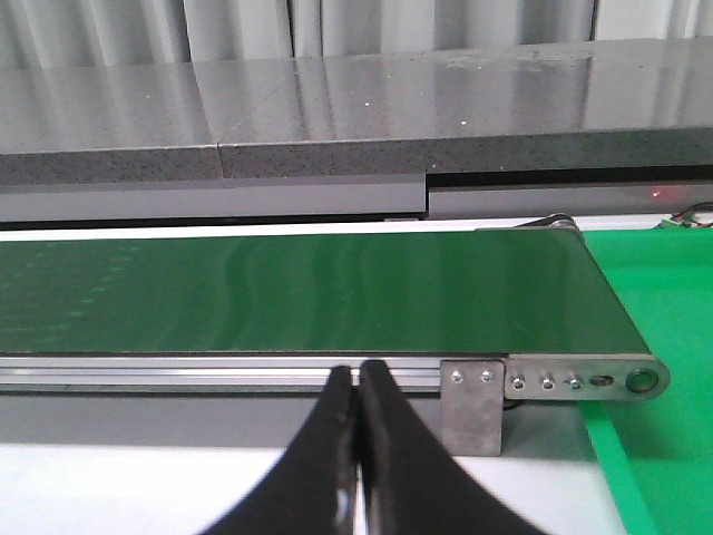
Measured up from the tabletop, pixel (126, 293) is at 7 cm.
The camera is 27 cm above the tabletop.
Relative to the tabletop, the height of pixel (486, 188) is 3 cm.
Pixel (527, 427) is 0 cm above the tabletop.
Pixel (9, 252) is 7 cm above the tabletop.
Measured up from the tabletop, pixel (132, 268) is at 7 cm.
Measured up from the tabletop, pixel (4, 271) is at 7 cm.
